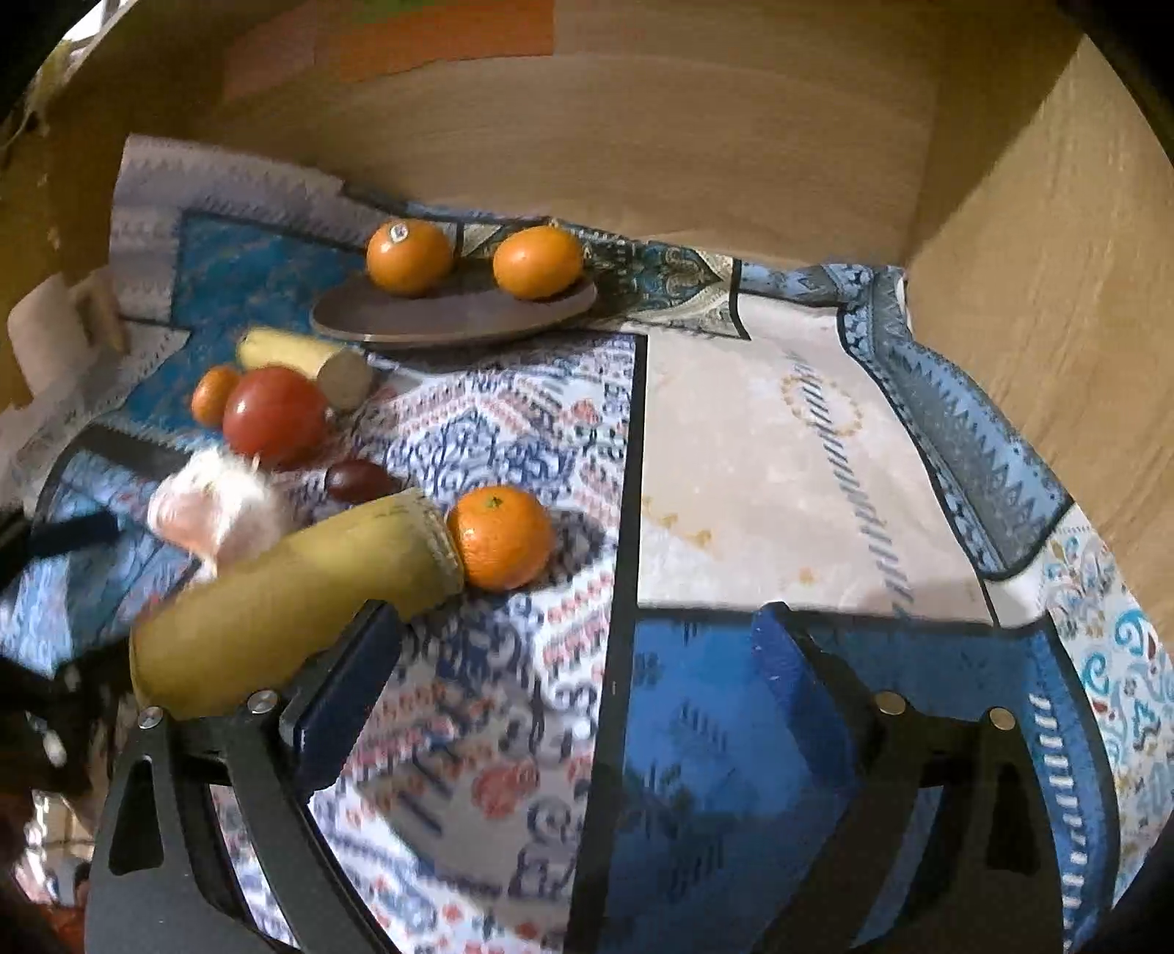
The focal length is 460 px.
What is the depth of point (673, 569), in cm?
14.4
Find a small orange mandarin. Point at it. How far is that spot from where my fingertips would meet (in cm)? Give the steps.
Where the fingertips would meet: pixel (578, 612), depth ≈ 12.9 cm
Small orange mandarin: pixel (501, 538), depth ≈ 12.6 cm
Ahead = object depth - fingertip depth = 12.6 - 12.9 = -0.3 cm
Right of the fingertips ≈ -2.2 cm
Down from the fingertips ≈ -2.2 cm
Total distance = √(ahead² + right² + down²) = √((-0.3)² + (-2.2)² + (-2.2)²) = 3.1 cm
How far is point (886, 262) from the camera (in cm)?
28.9
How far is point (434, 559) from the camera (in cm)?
12.0
